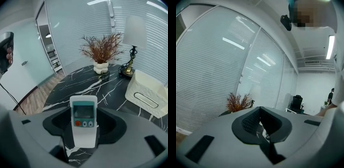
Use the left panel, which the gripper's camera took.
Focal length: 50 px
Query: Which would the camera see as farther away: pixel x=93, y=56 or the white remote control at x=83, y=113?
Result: pixel x=93, y=56
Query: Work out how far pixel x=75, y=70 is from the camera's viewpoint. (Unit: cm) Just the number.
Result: 44.0
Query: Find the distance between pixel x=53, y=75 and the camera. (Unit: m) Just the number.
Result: 1.830
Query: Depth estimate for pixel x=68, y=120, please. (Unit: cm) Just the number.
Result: 8.3
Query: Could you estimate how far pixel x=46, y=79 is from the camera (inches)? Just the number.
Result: 63.2
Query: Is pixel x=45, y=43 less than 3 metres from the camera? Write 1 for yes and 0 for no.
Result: 1
